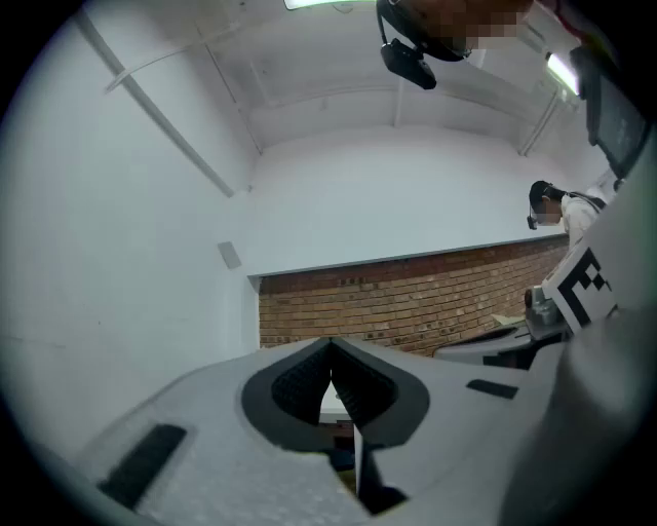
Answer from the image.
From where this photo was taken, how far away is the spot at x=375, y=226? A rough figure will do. approx. 1.09 m
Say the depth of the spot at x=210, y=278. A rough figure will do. approx. 0.94 m
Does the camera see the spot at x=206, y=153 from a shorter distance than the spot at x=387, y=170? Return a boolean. true
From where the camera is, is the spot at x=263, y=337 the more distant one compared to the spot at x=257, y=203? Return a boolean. false
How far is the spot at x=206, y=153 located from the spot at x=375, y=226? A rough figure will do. approx. 1.43 m
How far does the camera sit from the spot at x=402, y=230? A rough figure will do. approx. 1.05 m
